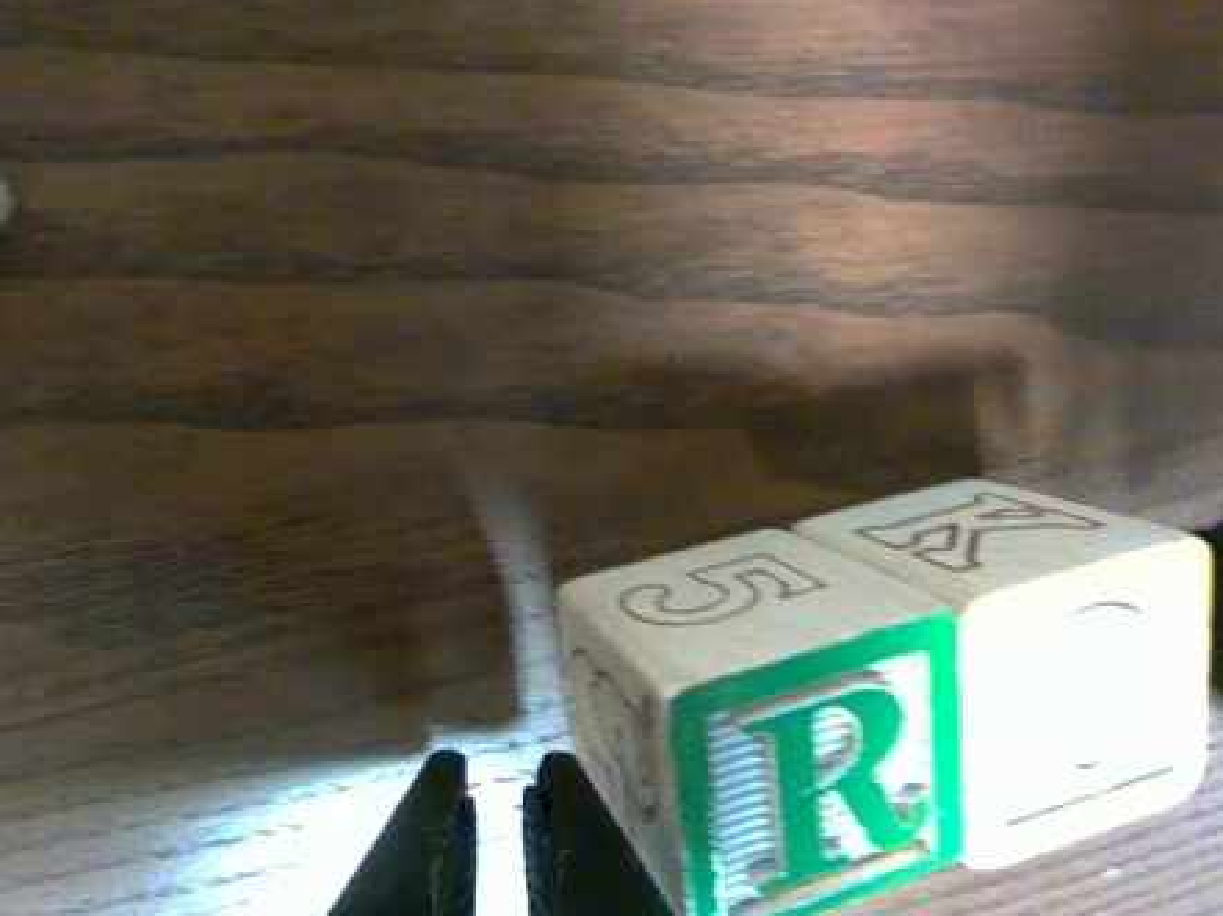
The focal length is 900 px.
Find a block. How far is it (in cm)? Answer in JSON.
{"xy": [1074, 582], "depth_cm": 8.6}
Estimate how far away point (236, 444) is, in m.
0.092
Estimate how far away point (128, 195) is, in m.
0.084
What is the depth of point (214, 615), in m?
0.094
